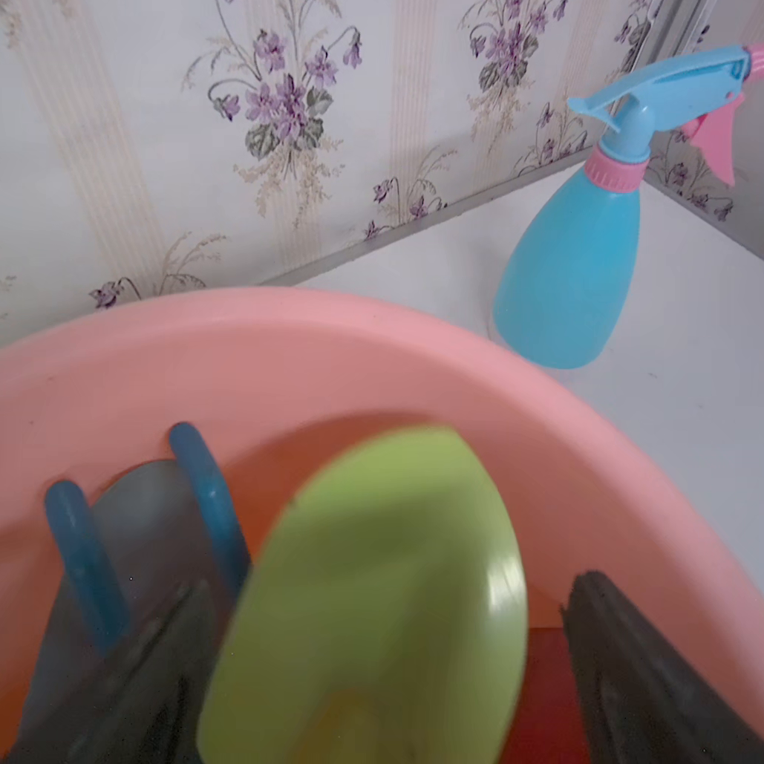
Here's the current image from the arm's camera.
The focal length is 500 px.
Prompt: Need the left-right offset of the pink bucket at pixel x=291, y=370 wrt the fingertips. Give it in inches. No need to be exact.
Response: In the left-right direction, the pink bucket at pixel x=291, y=370 is displaced from the claw by 1 inch to the left.

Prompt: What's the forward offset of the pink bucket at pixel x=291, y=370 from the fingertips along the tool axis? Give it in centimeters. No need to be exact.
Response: The forward offset of the pink bucket at pixel x=291, y=370 from the gripper's fingertips along the approach axis is 6 centimeters.

